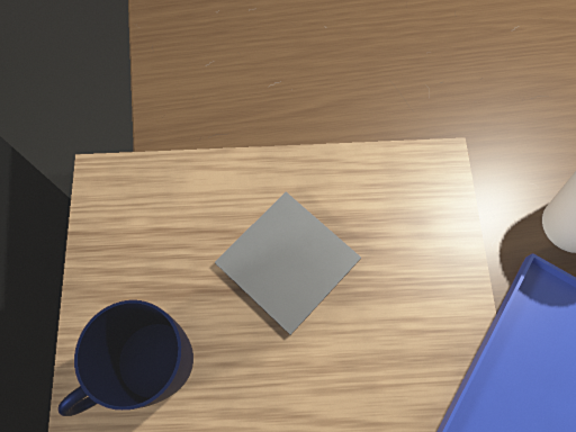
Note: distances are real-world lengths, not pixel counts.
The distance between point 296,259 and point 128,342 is 17.9 cm.
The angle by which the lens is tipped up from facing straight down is 19 deg.
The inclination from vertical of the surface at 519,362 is 90 deg.
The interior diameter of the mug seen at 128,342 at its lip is 7.9 cm.
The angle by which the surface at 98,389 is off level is 88 deg.
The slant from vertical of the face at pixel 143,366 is 90 deg.
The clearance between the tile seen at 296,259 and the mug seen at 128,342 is 6.7 cm.
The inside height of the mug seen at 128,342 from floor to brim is 8.6 cm.
